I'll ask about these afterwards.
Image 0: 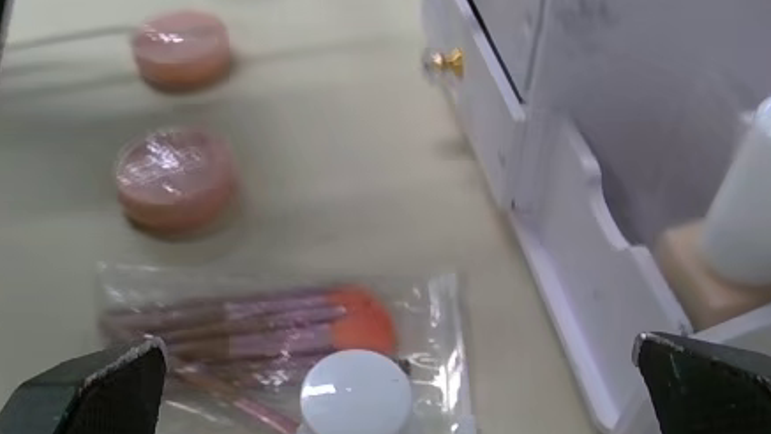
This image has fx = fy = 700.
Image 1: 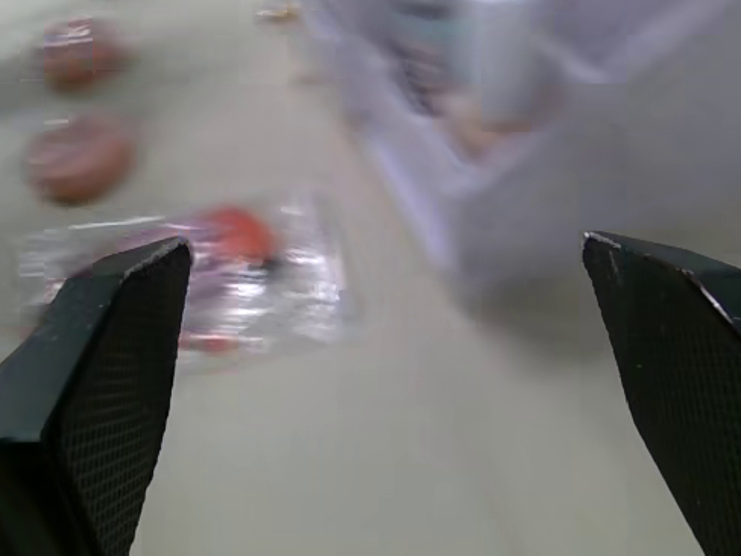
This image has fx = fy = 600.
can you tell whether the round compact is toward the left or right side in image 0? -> left
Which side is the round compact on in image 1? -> left
